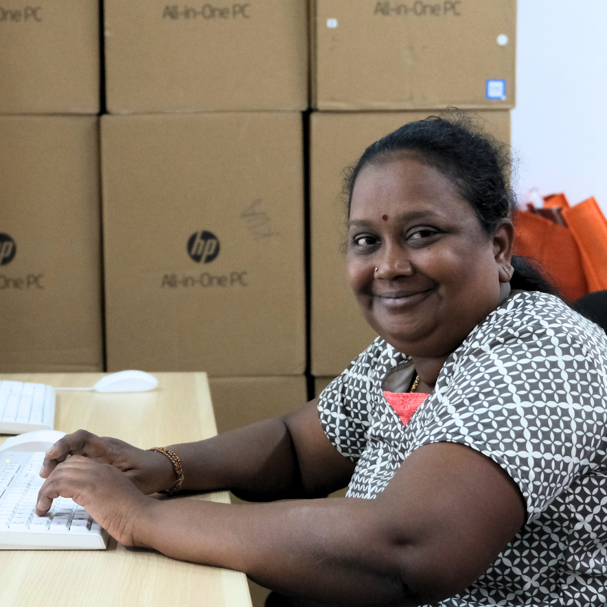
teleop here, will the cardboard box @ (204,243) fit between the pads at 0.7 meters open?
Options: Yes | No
Yes

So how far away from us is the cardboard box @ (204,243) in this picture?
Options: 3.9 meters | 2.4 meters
2.4 meters

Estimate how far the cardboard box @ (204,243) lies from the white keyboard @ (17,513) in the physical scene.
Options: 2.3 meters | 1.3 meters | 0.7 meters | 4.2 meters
1.3 meters

